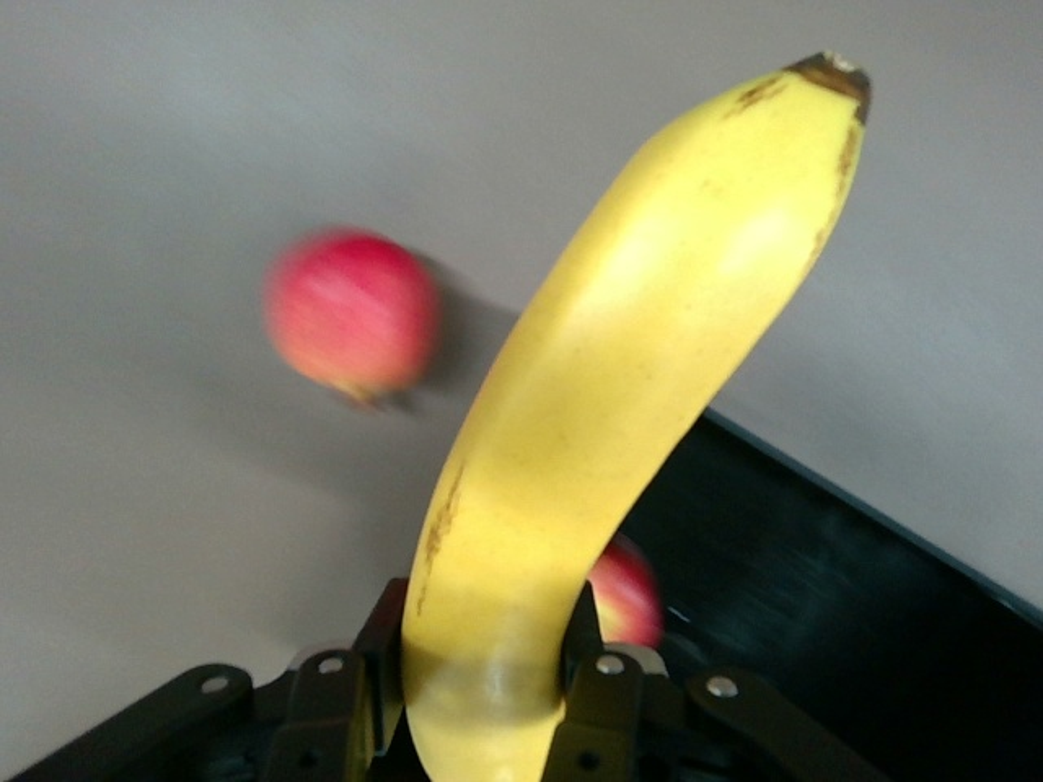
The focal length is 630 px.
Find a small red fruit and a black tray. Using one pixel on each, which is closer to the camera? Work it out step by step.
Small red fruit: pixel (354, 313), depth: about 28.0 cm
Black tray: pixel (815, 601), depth: about 38.3 cm
Depths: 28.0 < 38.3
Answer: small red fruit
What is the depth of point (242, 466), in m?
0.373
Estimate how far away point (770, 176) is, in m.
0.088
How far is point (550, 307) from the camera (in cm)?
10.2
